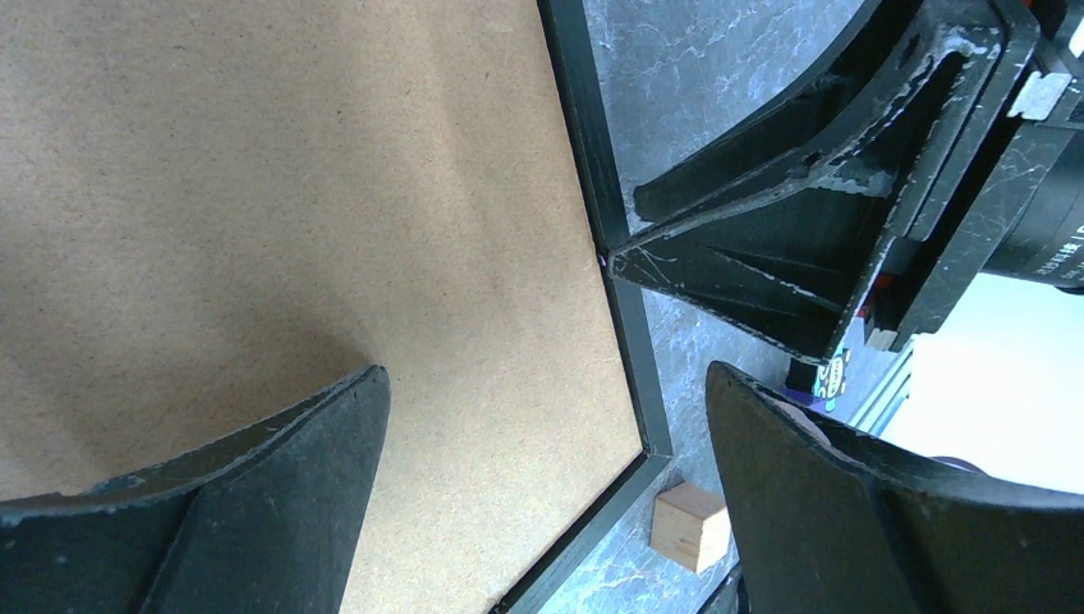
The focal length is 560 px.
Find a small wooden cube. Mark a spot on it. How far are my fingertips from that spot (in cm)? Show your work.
Where the fingertips would meet: at (543, 377), depth ≈ 14.9 cm
Small wooden cube: at (690, 521), depth ≈ 27.4 cm
Ahead = object depth - fingertip depth = 27.4 - 14.9 = 12.5 cm
Right of the fingertips ≈ 7.1 cm
Down from the fingertips ≈ 8.7 cm
Straight-line distance = √(ahead² + right² + down²) = √(12.5² + 7.1² + 8.7²) = 16.8 cm
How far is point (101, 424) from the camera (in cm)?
11.5
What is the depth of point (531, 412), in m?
0.202
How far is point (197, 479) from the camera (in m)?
0.077
